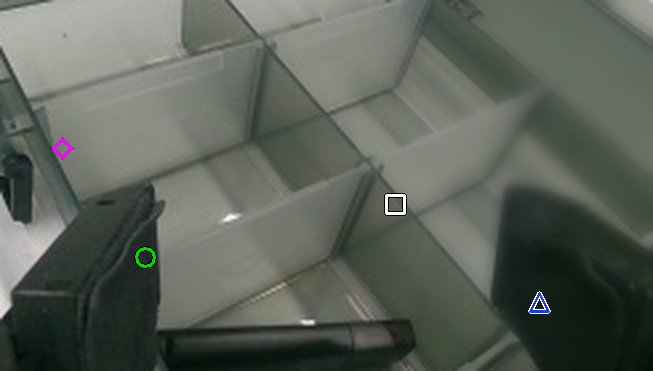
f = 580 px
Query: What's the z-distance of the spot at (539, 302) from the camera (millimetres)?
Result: 85
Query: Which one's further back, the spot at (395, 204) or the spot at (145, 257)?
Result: spot at (395, 204)
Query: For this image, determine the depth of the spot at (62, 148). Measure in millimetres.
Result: 141
